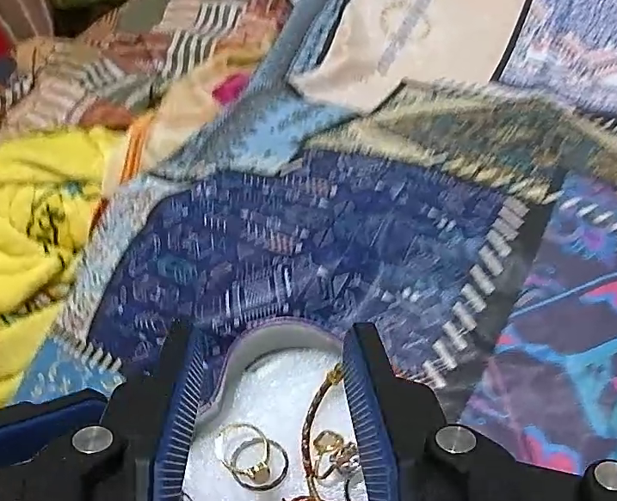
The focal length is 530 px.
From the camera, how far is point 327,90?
43.6 cm
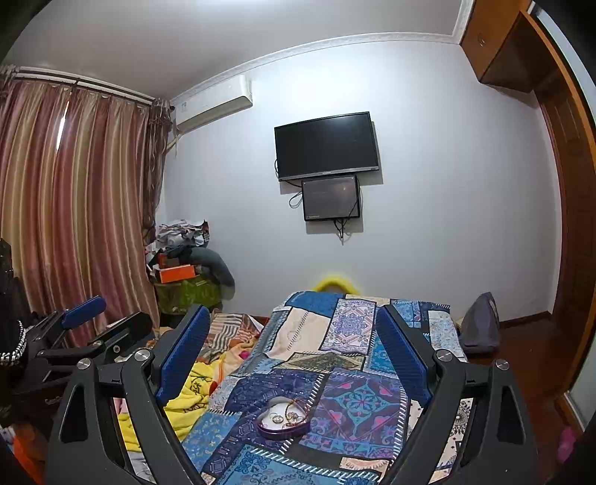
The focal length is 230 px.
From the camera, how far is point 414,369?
7.0 cm
